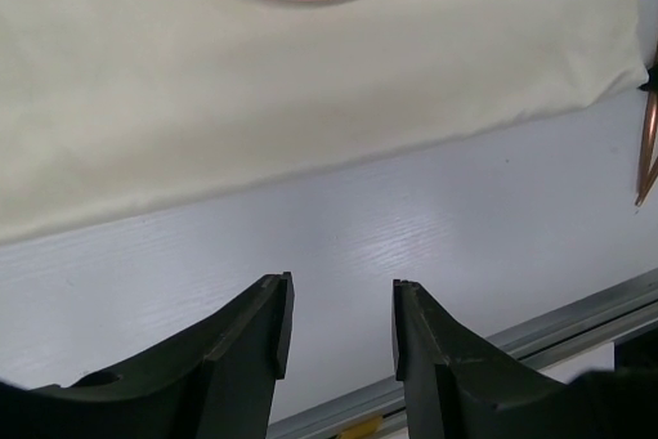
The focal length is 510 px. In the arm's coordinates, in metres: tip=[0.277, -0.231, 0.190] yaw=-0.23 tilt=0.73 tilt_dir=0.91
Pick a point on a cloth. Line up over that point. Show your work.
Cloth: at (269, 88)
Where the gripper would land: (249, 197)
Offset right in the image ≈ 0.014 m
Offset up in the image ≈ 0.065 m
Image right, in the arm's axes = (cos(yaw), sin(yaw)) = (cos(-0.23), sin(-0.23)) = (0.974, -0.228)
Image up, in the arm's axes = (-sin(yaw), cos(yaw)) = (0.228, 0.974)
Move = offset right × image right + offset up × image up = 0.014 × (0.974, -0.228) + 0.065 × (0.228, 0.974) = (0.028, 0.060) m
Target = tip + move = (0.277, -0.231) + (0.028, 0.060) = (0.305, -0.171) m
Distance to move = √(0.028² + 0.060²) = 0.066 m
Lined up already (within 0.02 m)? 0.066 ≥ 0.02, so no
